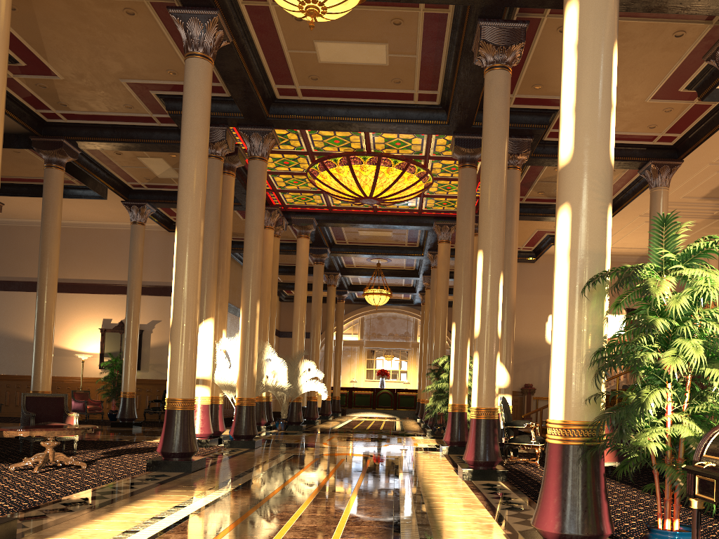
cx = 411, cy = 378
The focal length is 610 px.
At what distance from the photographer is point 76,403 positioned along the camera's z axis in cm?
1781

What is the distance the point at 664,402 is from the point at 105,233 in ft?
66.4

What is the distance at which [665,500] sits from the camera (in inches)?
136

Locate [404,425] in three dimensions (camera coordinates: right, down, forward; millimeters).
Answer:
(-74, 1660, 21357)

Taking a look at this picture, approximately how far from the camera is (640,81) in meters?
9.81

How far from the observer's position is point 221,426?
12.0 meters

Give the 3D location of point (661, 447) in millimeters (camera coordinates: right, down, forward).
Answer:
(1368, 372, 3283)

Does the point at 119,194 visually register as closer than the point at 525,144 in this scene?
No

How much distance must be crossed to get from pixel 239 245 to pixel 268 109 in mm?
10822

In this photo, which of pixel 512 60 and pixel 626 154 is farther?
pixel 626 154

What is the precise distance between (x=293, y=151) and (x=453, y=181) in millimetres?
3865

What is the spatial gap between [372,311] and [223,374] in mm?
21683

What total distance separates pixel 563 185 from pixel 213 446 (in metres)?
9.07

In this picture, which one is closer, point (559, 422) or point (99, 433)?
point (559, 422)

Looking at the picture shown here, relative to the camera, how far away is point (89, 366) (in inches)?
766

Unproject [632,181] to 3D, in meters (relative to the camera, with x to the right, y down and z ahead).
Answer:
(5.18, -4.58, 14.20)

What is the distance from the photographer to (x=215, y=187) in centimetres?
1132

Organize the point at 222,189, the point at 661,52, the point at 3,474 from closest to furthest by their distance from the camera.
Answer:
the point at 3,474 < the point at 661,52 < the point at 222,189

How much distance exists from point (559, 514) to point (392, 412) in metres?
25.5

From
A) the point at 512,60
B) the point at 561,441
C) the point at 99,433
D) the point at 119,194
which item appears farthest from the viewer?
the point at 119,194

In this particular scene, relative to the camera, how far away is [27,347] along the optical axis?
19.5 metres

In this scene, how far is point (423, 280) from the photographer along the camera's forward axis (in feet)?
80.0

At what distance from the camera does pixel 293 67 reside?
31.8 ft
